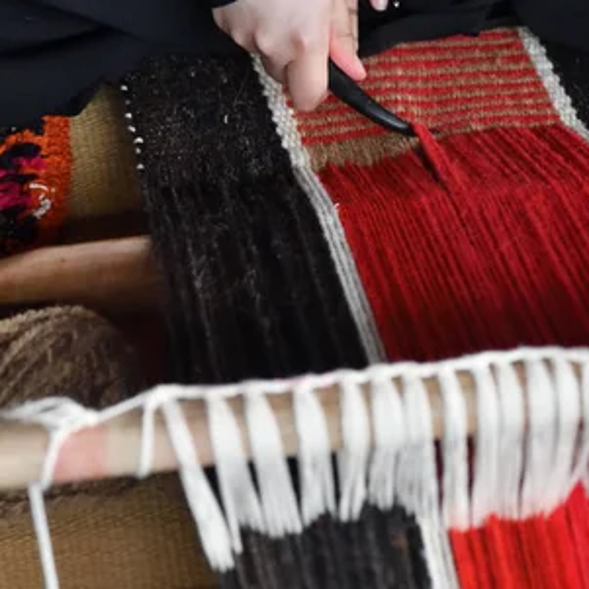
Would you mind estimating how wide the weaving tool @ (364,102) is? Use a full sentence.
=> The width of the weaving tool @ (364,102) is 14 millimetres.
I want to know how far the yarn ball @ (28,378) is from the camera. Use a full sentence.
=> In this image, the depth of the yarn ball @ (28,378) is roughly 1074 millimetres.
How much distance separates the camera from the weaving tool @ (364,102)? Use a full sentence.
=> The weaving tool @ (364,102) sits 1174 millimetres from the camera.
